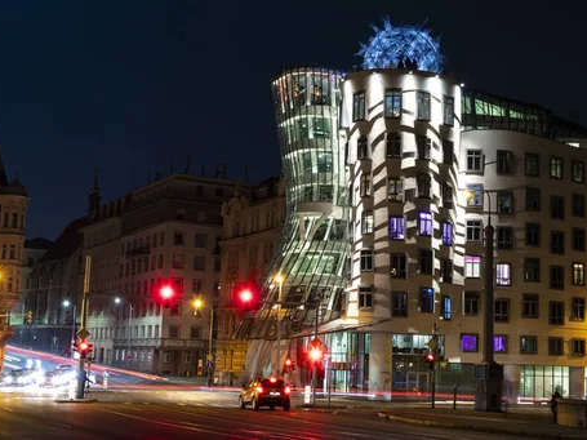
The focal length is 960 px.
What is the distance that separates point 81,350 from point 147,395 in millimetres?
11681

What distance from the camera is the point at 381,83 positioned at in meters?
73.9

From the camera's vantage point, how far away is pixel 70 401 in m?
46.6

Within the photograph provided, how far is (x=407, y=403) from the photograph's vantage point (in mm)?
64283

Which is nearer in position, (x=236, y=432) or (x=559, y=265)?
(x=236, y=432)

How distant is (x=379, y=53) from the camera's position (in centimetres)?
7717

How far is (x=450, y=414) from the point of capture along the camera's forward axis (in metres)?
43.1

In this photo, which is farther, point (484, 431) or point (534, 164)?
point (534, 164)

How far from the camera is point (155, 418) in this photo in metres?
35.0

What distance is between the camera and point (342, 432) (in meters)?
30.5

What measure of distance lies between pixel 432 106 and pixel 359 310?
55.2 ft

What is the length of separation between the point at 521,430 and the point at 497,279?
44.3m

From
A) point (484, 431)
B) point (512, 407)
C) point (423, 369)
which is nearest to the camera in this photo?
point (484, 431)

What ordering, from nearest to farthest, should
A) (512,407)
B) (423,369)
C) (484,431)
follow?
(484,431), (512,407), (423,369)

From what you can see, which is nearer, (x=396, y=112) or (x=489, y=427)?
(x=489, y=427)

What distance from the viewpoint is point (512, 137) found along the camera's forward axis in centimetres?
7859

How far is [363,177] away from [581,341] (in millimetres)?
23160

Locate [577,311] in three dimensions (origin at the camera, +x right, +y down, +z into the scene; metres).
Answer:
(23.55, 7.60, 79.52)

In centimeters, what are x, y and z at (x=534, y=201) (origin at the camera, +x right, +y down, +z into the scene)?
(1983, -149, 7882)

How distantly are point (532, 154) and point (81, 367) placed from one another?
1747 inches

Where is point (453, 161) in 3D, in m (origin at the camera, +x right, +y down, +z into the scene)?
(12.65, -4.59, 75.91)

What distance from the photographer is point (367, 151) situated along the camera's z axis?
2916 inches

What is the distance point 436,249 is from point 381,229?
4689 mm
